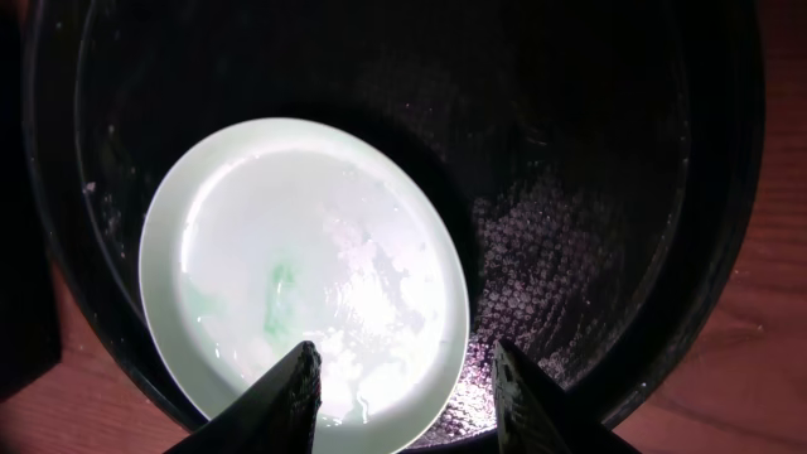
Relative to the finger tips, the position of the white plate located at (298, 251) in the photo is higher.
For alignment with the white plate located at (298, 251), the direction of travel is left.
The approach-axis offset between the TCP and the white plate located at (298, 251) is 5 in.
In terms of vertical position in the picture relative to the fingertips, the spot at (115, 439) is further down.
